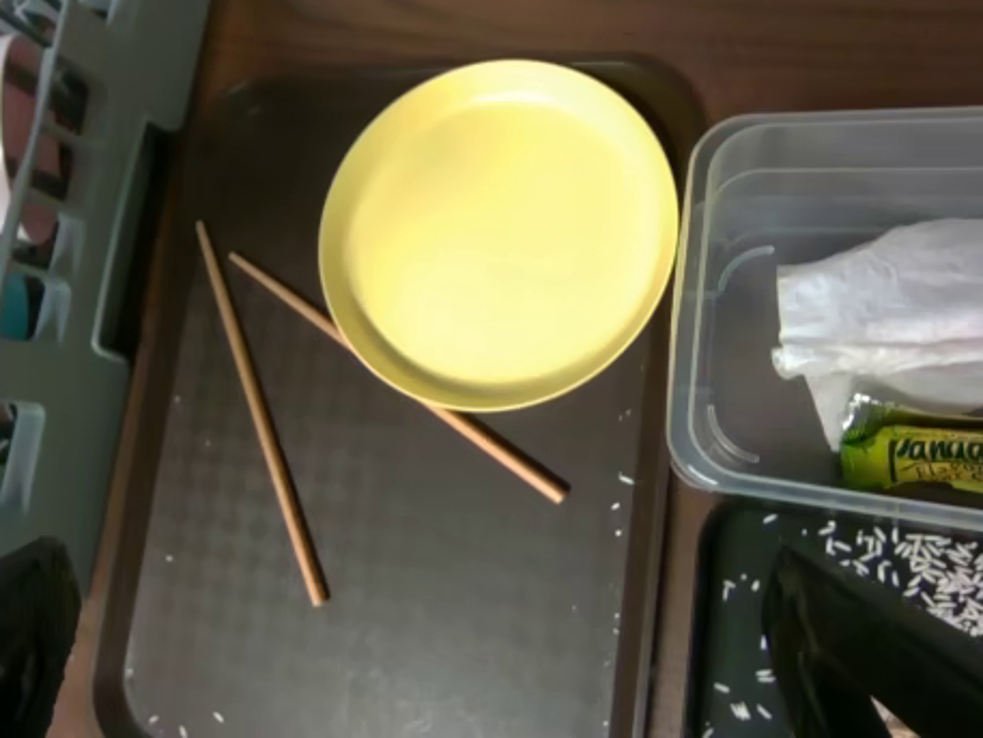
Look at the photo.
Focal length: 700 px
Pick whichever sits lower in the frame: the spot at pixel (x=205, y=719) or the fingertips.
the spot at pixel (x=205, y=719)
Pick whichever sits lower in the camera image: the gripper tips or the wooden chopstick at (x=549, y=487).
the gripper tips
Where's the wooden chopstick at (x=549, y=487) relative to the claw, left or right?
right
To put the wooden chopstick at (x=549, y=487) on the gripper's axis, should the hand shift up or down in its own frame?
down
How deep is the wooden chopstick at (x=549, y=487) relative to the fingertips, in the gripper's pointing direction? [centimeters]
21.1
